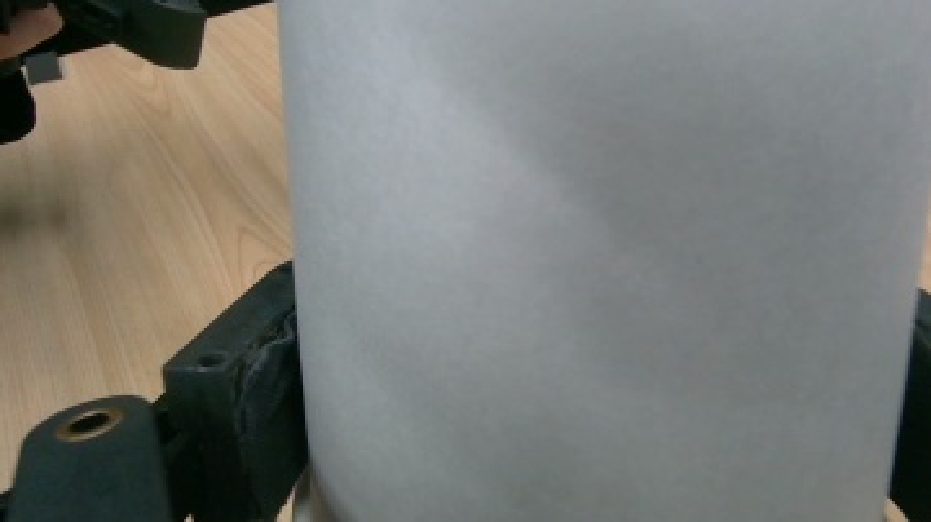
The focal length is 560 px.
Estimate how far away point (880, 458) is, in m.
0.062
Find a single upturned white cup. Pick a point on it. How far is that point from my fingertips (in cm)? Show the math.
Where the fingertips would meet: at (565, 285), depth ≈ 11.2 cm
Single upturned white cup: at (609, 215), depth ≈ 4.6 cm
Ahead = object depth - fingertip depth = 4.6 - 11.2 = -6.6 cm
Right of the fingertips ≈ -0.2 cm
Down from the fingertips ≈ -1.1 cm
Distance = sqrt(ahead^2 + right^2 + down^2) = sqrt((-6.6)^2 + (-0.2)^2 + (-1.1)^2) = 6.7 cm
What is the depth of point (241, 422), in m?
0.063
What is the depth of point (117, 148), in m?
0.334
